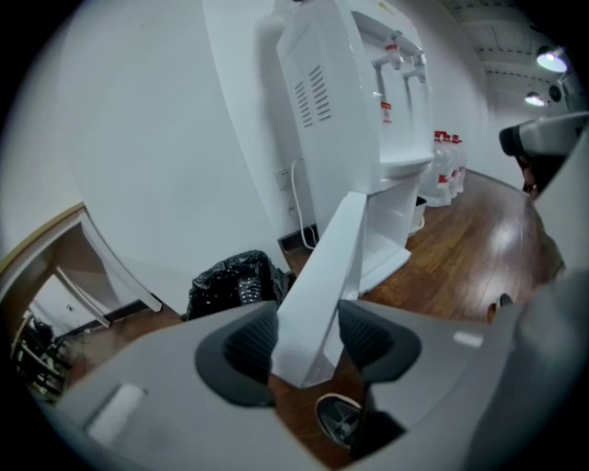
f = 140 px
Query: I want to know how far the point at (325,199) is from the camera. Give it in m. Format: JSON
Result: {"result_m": 0.395}
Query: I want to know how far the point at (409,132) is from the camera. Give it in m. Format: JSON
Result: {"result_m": 0.232}
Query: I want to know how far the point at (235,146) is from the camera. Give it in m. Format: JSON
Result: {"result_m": 0.266}
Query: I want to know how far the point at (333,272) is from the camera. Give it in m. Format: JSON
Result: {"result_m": 0.136}
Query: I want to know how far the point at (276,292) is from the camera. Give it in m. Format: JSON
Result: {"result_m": 0.243}
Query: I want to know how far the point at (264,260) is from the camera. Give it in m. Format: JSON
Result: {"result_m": 0.337}
